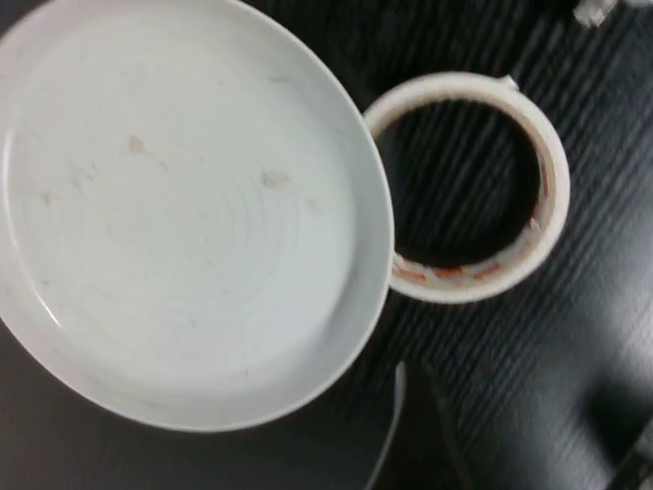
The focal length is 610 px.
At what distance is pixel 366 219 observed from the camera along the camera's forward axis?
274 mm

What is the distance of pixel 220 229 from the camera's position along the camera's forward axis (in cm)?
29.2

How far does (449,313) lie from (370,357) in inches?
1.79

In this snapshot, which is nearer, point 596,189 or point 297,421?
point 596,189

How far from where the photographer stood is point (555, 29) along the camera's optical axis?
25.2cm

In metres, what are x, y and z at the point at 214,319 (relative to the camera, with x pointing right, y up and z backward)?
(-0.053, -0.033, -0.304)

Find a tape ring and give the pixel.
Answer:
(465,190)

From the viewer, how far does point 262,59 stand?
265mm

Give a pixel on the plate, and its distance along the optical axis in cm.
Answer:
(183,204), 29.1 cm

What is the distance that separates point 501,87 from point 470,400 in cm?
15.1

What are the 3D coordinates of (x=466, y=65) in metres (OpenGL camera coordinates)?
(0.061, 0.079, -0.261)

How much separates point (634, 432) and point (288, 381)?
166mm

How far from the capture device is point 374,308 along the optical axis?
0.913 ft

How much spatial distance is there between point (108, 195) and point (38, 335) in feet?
0.260

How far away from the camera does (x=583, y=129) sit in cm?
26.2

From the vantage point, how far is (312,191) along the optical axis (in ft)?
0.914

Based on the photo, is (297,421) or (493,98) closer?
(493,98)

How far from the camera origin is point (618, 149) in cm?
26.0
